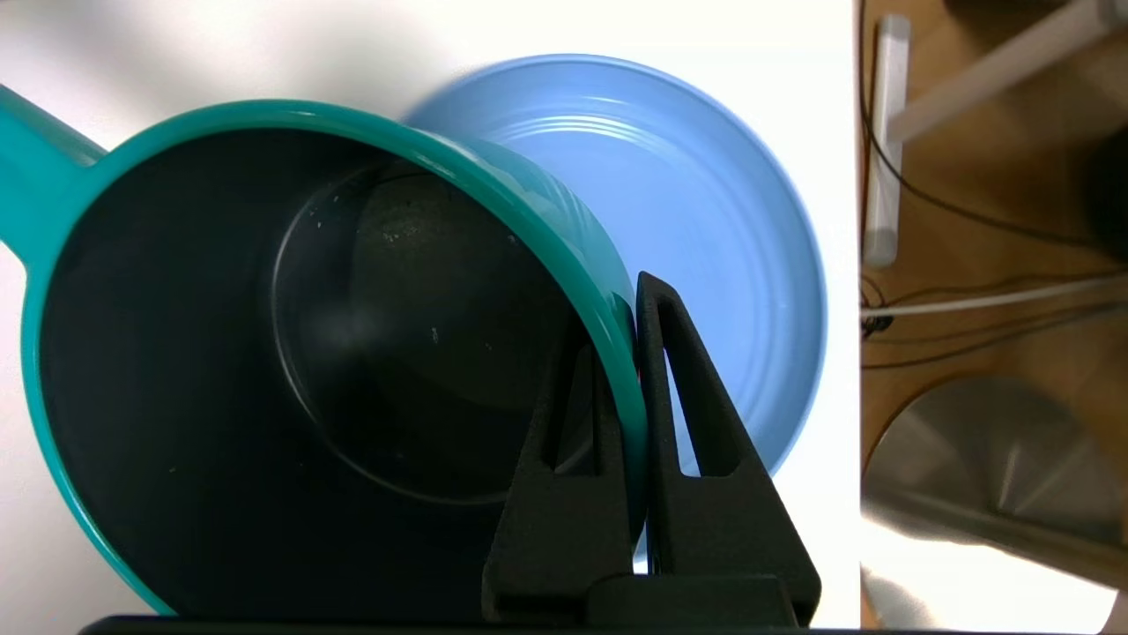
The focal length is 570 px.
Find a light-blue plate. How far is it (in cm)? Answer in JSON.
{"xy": [730, 264], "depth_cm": 25.5}
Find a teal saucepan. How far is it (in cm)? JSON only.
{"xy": [265, 370], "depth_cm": 11.1}
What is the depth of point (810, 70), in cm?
28.7
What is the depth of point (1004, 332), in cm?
112.1
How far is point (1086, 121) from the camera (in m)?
1.21
